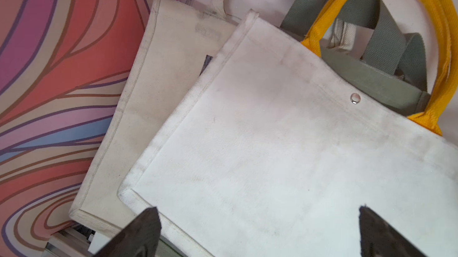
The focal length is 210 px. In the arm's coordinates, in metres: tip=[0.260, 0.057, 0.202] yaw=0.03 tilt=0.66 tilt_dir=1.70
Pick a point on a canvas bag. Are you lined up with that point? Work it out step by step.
Canvas bag: at (279, 177)
Spot straight below the gripper: (266, 178)
Offset right in the picture ≈ 0.013 m
Offset up in the picture ≈ 0.001 m
Picture right, in the arm's axes = (cos(yaw), sin(yaw)) = (cos(0.03), sin(0.03)) = (1.000, 0.030)
Picture up, in the arm's axes = (-sin(yaw), cos(yaw)) = (-0.030, 1.000)
Move = offset right × picture right + offset up × picture up = 0.013 × (1.000, 0.030) + 0.001 × (-0.030, 1.000) = (0.013, 0.001) m
New position = tip + move = (0.260, 0.057) + (0.013, 0.001) = (0.273, 0.058) m
Distance to move = √(0.013² + 0.001²) = 0.013 m
Lined up (within 0.02 m)? 0.013 < 0.02, so yes
